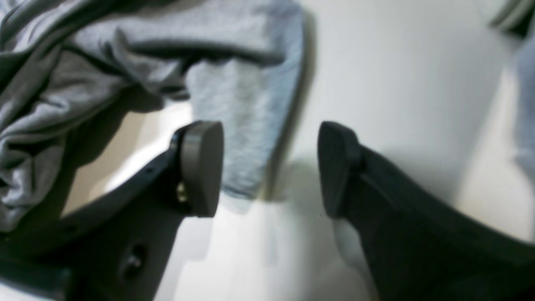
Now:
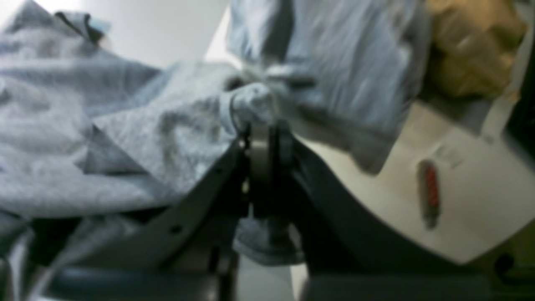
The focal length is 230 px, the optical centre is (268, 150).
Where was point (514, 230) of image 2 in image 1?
out of view
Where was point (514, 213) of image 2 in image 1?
out of view
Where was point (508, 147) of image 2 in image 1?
out of view
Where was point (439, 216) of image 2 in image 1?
out of view
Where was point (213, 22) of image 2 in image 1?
[483, 98]
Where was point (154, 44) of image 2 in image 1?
[374, 119]
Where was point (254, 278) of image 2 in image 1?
out of view
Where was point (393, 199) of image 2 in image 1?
out of view
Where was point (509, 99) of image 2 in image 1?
out of view
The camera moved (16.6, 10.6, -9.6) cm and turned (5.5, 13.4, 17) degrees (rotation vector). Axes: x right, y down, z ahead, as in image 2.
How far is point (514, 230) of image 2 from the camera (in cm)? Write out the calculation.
Same point in image 1: out of view, so can't triangulate
Estimated depth ≈ 23.4 cm
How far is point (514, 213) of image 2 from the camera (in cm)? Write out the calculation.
Same point in image 1: out of view, so can't triangulate
Estimated depth ≈ 24.1 cm
